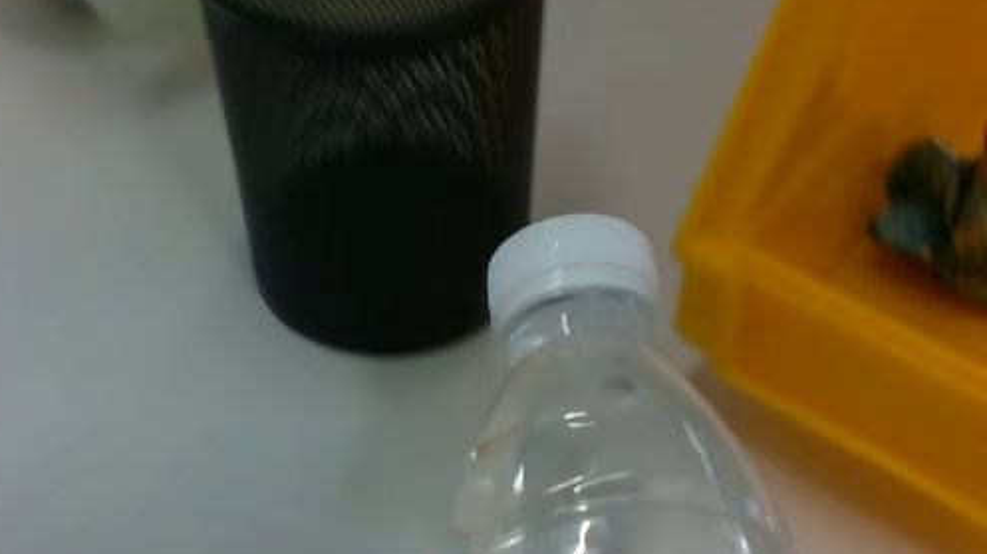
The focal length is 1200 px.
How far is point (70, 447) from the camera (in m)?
0.311
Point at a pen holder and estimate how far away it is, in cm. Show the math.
Location: (372, 134)
Edge pixels: (229, 134), (535, 134)
Size in the image = 535 - 229 = 306 px
True size ≈ 7.4 cm
Distance from the camera = focal length · true size / size in the image = 1200 · 7.4 / 306 = 29.0 cm
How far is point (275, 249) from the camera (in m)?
0.311
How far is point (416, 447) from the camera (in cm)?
30.5
